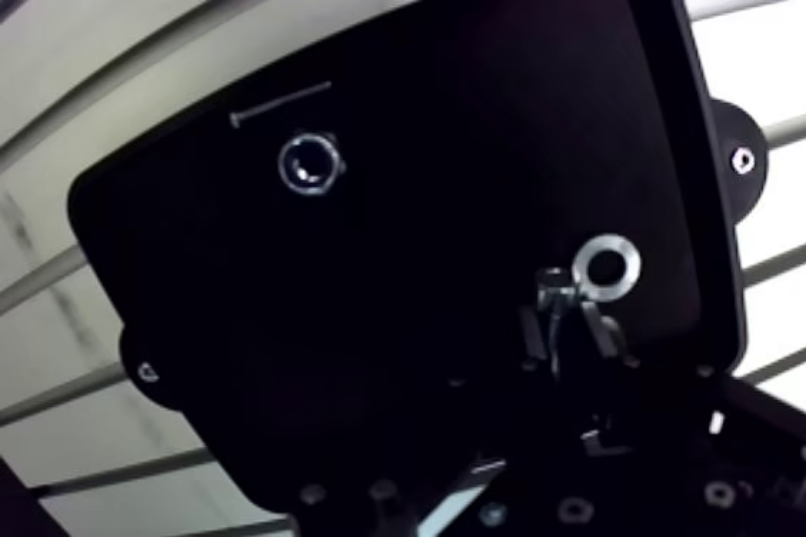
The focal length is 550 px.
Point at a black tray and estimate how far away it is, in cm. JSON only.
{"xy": [428, 186], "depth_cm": 15.8}
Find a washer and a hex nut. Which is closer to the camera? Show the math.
Washer: at (606, 267), depth: about 17.2 cm
Hex nut: at (310, 163), depth: about 15.1 cm
Compare the depths: 15.1 < 17.2
Closer: hex nut
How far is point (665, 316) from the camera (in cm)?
18.0
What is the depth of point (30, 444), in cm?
21.0
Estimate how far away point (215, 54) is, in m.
0.147
